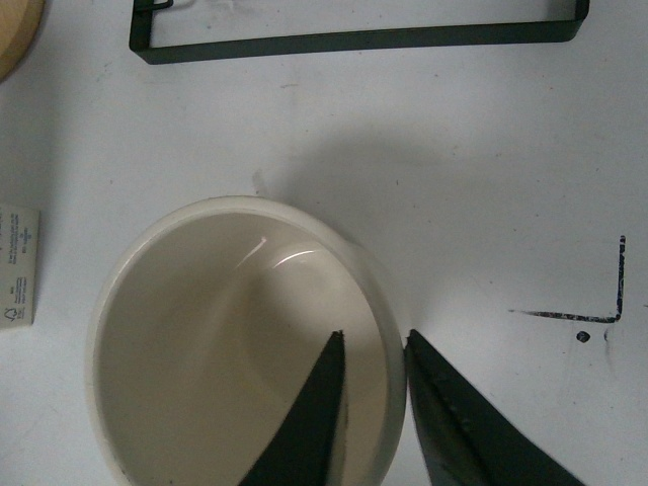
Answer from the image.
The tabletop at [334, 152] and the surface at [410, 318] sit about 8.7cm from each other.
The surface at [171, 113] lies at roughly 22.4cm from the camera.
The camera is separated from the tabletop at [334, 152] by 19.8cm.
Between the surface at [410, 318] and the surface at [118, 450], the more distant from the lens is the surface at [410, 318].
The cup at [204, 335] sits 15.8cm from the camera.
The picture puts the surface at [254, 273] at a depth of 17.3cm.
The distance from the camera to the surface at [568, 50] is 17.7cm.
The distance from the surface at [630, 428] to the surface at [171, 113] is 26.1cm.
